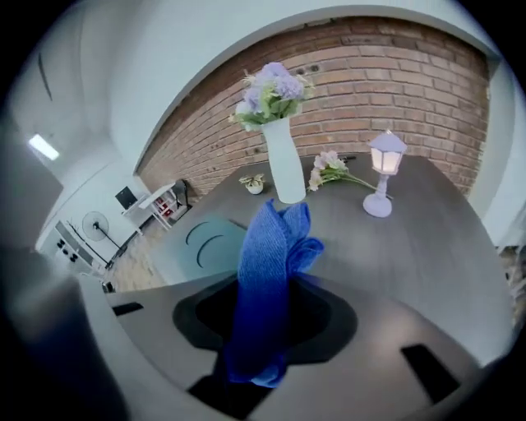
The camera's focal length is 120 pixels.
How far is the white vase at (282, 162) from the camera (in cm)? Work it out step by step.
Real span ≈ 8.4 cm
Opposite edges: (270, 166), (299, 157)
Span in pixels = √((299 - 270)² + (166 - 157)²) = 30 px
Distance from the camera = focal length × real span / span in pixels = 120 × 8.4 / 30 = 33.6 cm
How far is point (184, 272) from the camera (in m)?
0.209
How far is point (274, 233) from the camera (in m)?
0.094
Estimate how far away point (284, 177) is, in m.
0.342
